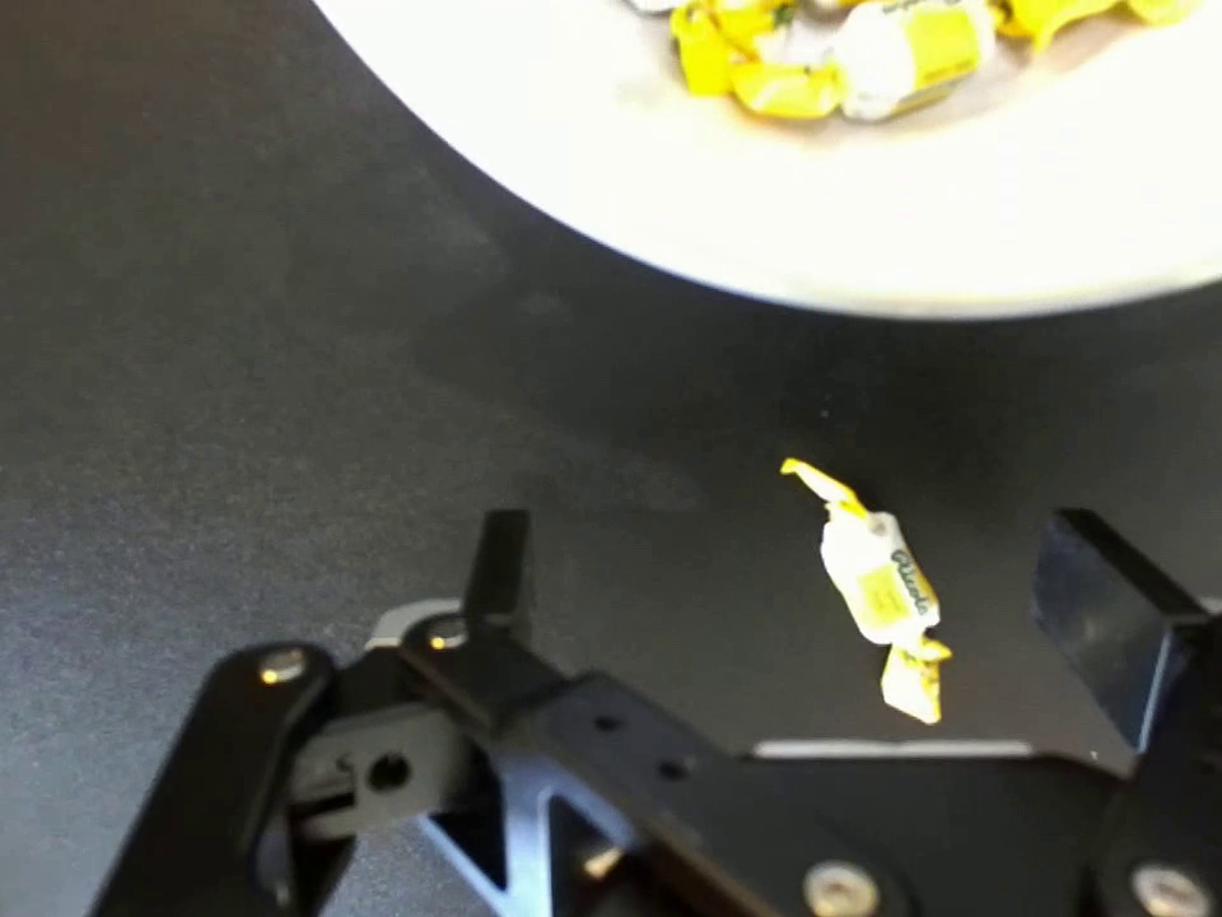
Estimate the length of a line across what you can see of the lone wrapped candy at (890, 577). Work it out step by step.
True size ≈ 1.5 cm
Edge pixels: (843, 599), (919, 565)
Size in pixels = √((919 - 843)² + (599 - 565)²) = 83 px
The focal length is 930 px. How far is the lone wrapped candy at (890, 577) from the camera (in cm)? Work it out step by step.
Distance from the camera = focal length × true size / size in pixels = 930 × 1.5 / 83 = 16.8 cm
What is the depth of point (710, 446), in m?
0.182
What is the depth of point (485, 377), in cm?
18.4
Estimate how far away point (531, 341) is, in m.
0.181
